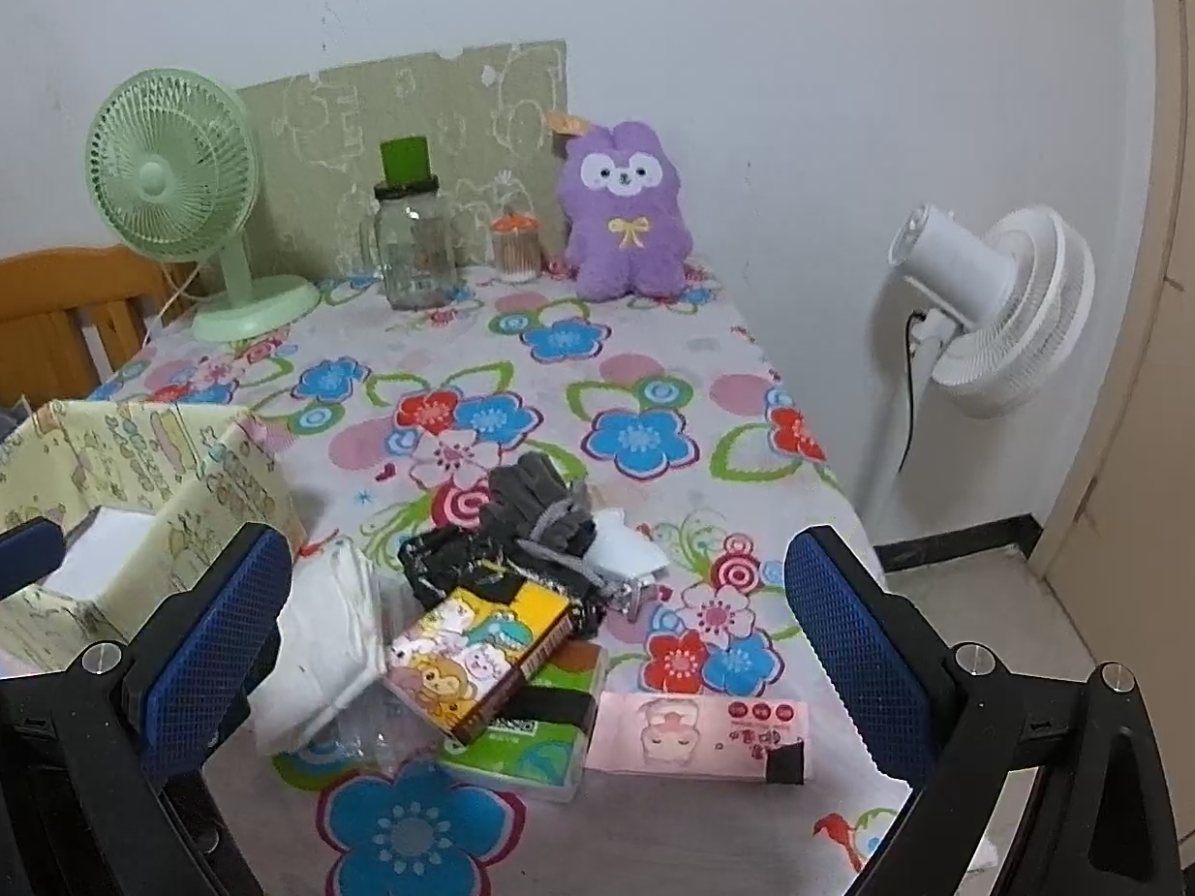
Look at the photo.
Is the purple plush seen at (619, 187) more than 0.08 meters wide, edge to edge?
yes
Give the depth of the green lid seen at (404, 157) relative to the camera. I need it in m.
0.588
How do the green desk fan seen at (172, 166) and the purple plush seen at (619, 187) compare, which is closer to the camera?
green desk fan
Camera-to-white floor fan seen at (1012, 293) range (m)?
0.533
